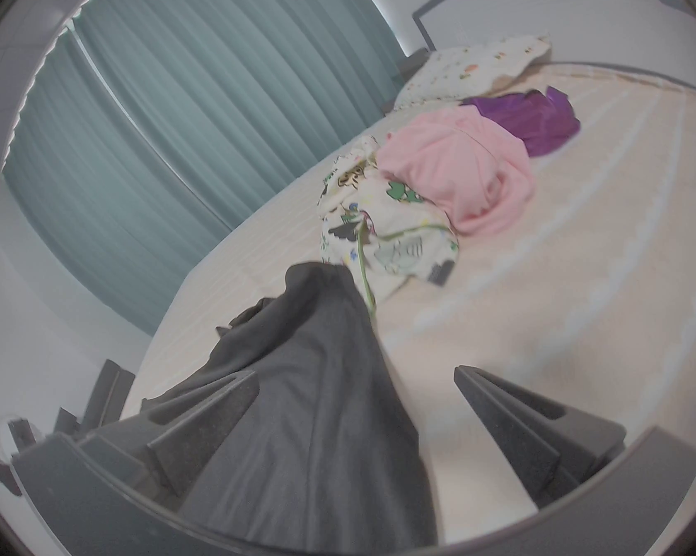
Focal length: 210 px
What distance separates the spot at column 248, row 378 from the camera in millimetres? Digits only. 85
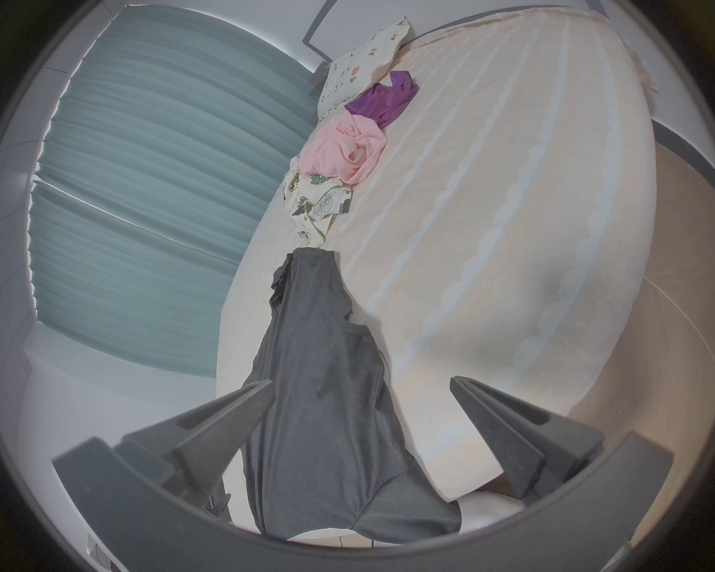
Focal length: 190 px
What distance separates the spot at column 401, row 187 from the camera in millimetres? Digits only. 256
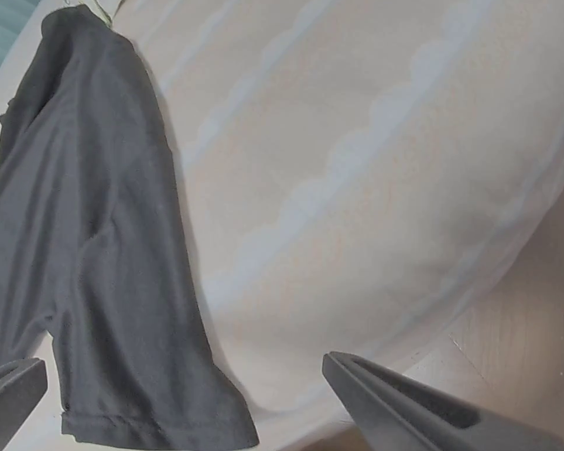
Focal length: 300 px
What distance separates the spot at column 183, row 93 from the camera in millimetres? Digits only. 188
